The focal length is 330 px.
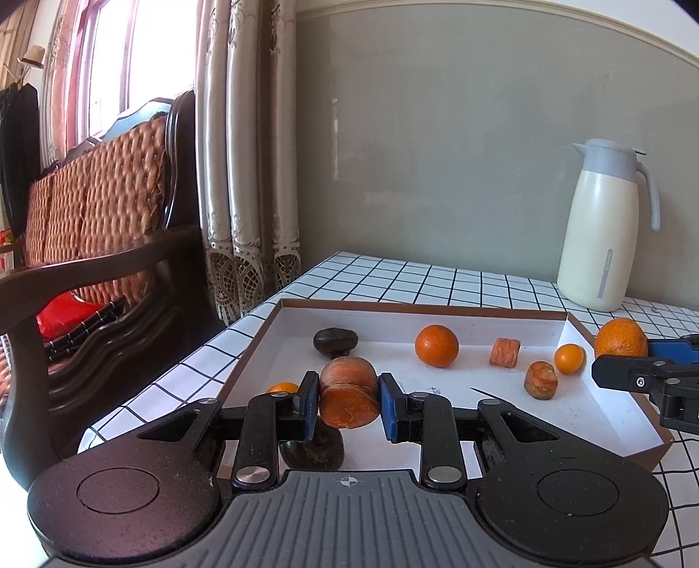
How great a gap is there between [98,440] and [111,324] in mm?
460

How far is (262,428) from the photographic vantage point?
3.17 inches

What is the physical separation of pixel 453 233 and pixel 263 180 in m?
0.38

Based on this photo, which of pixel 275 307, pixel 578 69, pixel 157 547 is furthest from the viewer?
pixel 578 69

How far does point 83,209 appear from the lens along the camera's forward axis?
797 mm

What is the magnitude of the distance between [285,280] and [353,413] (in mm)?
577

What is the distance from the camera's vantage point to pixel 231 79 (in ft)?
1.58

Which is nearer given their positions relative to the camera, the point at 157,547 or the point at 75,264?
the point at 157,547

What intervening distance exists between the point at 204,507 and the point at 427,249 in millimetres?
628

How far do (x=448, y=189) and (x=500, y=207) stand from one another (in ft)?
0.34

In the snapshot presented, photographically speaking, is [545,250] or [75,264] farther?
[545,250]

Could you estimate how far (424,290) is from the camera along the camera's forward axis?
0.50 meters

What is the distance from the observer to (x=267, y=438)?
76mm

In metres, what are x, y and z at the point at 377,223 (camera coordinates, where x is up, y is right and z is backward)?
(0.158, 0.057, -0.650)

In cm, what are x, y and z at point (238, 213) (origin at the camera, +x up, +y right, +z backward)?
(16.8, -20.9, -58.0)

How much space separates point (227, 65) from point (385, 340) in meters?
0.58

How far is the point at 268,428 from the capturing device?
0.08 meters

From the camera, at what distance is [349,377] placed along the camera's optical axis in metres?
0.13

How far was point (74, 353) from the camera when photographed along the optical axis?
492 mm

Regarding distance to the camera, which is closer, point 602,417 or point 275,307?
point 602,417

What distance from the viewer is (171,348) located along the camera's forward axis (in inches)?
26.13

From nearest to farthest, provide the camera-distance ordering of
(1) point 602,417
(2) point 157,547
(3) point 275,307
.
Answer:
(2) point 157,547 < (1) point 602,417 < (3) point 275,307

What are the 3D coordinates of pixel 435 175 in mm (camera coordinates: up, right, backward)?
(239, 164, -574)
